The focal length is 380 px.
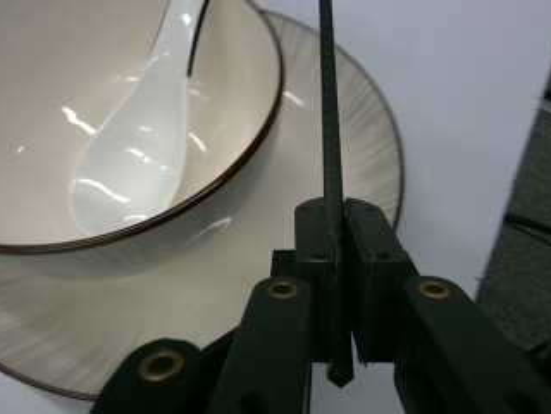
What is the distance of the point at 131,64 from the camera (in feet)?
0.50

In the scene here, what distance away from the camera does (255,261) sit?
155mm

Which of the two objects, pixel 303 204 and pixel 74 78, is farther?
pixel 74 78

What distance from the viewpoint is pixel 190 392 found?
0.166 ft

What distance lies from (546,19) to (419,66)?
4.17 inches

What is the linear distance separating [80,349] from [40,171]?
2.68 inches

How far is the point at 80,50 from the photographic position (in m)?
0.15

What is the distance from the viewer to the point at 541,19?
232 millimetres

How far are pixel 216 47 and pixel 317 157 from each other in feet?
0.23

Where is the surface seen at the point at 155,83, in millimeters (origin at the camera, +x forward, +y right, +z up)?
(138, -43, 44)

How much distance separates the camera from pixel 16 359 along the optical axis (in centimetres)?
11.7

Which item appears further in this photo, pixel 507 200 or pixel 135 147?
pixel 507 200

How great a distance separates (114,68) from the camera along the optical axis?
15.2 centimetres

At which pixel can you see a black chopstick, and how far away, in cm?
(329, 137), 12.0 cm

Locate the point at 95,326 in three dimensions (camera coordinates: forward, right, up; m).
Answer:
(0.137, -0.063, -0.042)

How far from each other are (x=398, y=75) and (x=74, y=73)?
0.16 m

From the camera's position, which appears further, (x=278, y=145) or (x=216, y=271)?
(x=278, y=145)

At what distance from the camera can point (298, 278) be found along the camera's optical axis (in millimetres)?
76
